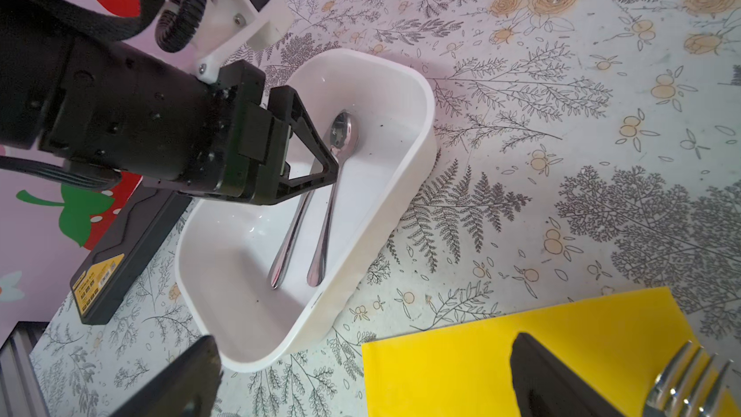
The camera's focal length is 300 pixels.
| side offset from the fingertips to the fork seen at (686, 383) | 17.0 centimetres to the right |
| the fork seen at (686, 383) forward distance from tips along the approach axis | 3.2 centimetres |
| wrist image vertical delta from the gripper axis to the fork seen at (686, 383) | 7.1 centimetres down |
